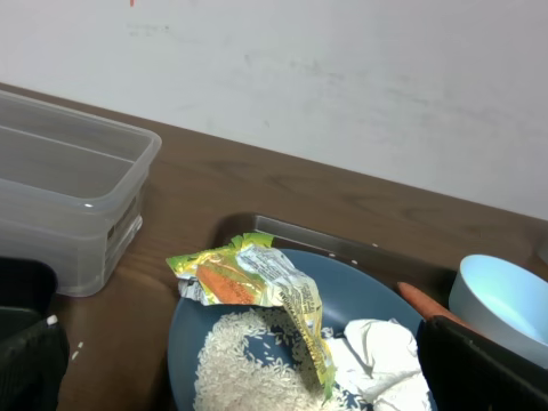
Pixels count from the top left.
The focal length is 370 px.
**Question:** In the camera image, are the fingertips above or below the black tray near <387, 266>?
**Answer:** Below.

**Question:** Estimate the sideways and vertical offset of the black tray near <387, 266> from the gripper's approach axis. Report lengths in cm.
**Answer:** 16.1 cm right, 17.4 cm down.

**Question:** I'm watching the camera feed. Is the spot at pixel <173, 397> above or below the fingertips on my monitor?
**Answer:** Below.

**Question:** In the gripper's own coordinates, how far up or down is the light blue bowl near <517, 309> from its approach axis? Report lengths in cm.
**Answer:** 19.4 cm down.

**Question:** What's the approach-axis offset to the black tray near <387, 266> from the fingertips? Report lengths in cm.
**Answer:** 27.7 cm.

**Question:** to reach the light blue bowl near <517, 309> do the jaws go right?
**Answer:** Yes.

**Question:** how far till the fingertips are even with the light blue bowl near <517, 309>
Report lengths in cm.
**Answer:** 22.7 cm.

